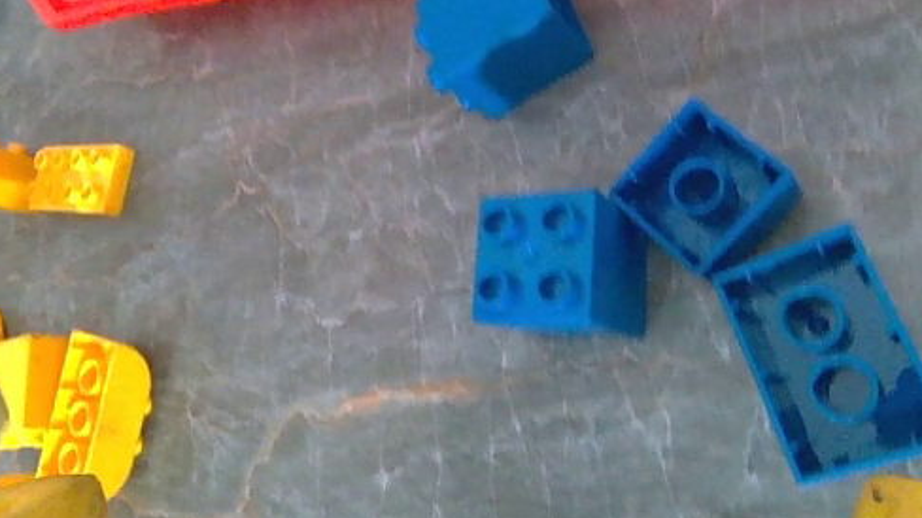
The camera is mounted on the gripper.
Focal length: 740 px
Side of the gripper the blue block at (703, 191) is on (as seen in the image): right
In this photo, the way the blue block at (703, 191) must go, left or right, to reach the blue lego at (501, 33) is left.
The answer for where the blue block at (703, 191) is vertically in the image relative to the blue lego at (501, 33) is down.
